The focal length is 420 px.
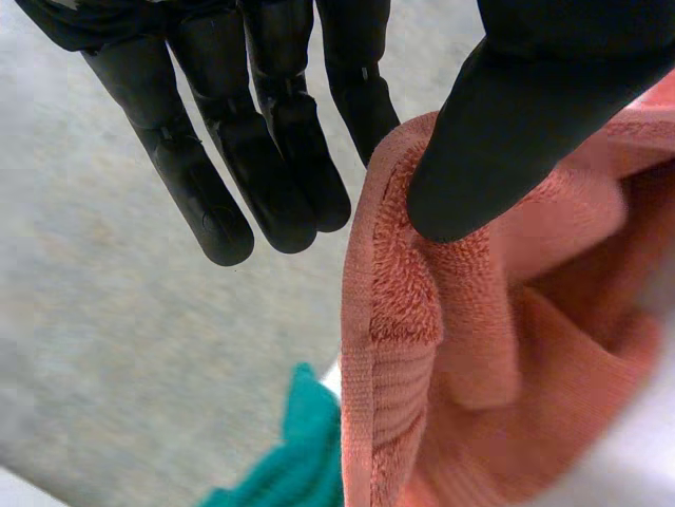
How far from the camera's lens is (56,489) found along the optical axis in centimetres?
57.3

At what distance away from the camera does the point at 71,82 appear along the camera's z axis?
595 mm

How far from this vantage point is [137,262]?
61.2 cm

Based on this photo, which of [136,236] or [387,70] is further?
[387,70]

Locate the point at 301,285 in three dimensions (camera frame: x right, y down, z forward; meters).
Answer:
(-0.061, 0.047, 0.682)

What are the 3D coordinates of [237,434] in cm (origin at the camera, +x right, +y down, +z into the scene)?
(-15.8, 27.8, 64.5)

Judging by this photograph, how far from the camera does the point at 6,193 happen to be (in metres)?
0.57

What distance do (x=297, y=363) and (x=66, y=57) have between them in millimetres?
573

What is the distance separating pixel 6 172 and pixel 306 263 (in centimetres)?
44.2

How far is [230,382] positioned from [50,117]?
0.47 meters

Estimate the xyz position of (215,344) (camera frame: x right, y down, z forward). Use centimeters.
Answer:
(-19.0, 13.6, 64.0)

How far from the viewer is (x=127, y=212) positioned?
24.02 inches

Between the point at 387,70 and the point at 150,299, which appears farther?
the point at 387,70

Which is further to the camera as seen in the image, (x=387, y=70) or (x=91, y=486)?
(x=387, y=70)

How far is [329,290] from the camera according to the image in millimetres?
695

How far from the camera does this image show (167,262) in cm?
62.3

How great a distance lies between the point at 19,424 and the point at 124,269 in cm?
24.7

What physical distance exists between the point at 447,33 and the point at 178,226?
1.985 ft

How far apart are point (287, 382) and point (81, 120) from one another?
50.1 centimetres

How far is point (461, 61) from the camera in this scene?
78.4cm

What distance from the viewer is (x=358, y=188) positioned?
719 mm
